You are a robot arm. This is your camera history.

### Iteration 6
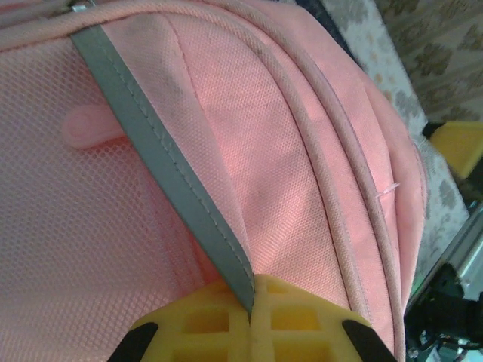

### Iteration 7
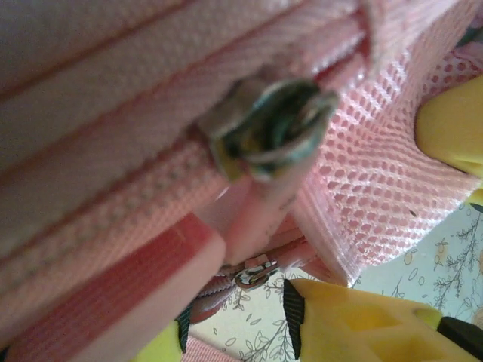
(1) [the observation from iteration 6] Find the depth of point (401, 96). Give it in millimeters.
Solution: 559 mm.
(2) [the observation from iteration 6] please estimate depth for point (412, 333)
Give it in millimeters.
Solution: 462 mm.
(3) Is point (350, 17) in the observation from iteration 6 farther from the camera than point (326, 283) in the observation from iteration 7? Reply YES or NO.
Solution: YES.
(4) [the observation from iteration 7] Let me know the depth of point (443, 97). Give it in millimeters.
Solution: 80 mm.
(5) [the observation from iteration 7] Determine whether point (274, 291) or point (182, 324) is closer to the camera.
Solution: Point (182, 324).
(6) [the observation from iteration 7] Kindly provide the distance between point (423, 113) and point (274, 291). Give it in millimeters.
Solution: 99 mm.
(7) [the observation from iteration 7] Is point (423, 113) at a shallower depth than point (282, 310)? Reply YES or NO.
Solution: YES.
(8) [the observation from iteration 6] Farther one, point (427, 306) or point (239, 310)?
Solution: Point (427, 306).
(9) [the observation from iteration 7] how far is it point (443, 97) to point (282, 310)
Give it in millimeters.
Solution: 112 mm.
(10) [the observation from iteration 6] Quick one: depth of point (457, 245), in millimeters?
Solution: 571 mm.
